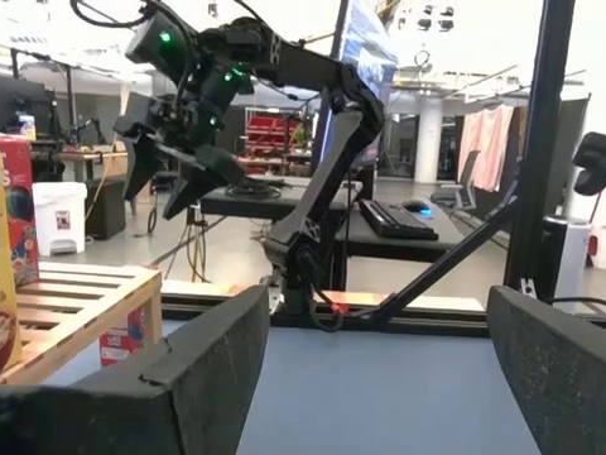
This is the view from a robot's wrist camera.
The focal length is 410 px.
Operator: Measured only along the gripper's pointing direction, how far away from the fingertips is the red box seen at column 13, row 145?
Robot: I'd say 222 millimeters.
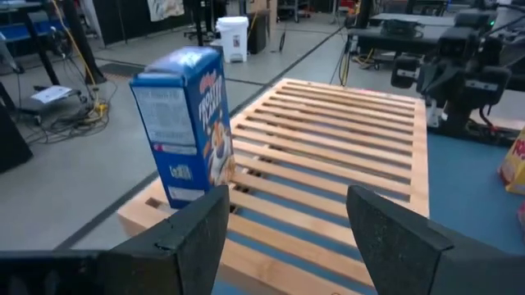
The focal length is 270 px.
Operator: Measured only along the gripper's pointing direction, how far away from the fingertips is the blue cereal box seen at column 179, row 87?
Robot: I'd say 73 millimeters.
